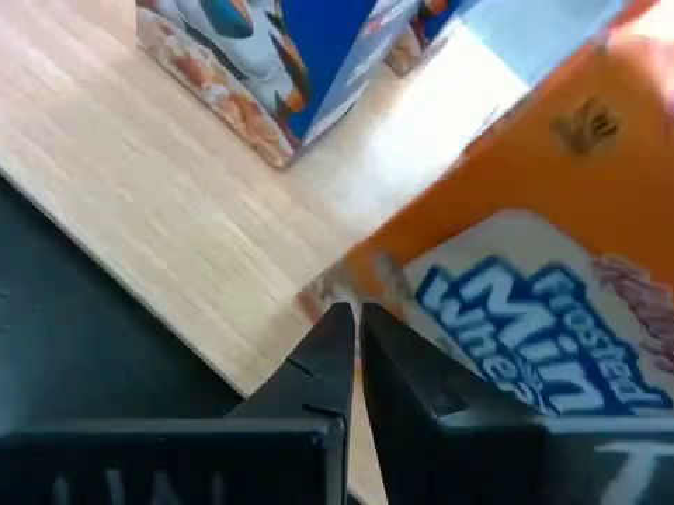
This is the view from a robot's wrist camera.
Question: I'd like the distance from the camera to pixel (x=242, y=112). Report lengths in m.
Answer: about 0.153 m

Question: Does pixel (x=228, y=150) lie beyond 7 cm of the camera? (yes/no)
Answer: yes

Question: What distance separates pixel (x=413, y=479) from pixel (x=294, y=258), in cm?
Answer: about 10.1 cm

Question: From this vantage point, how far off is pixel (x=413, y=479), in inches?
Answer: about 2.7 in

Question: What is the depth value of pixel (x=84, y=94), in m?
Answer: about 0.152 m

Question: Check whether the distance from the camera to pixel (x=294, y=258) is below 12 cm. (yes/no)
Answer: no

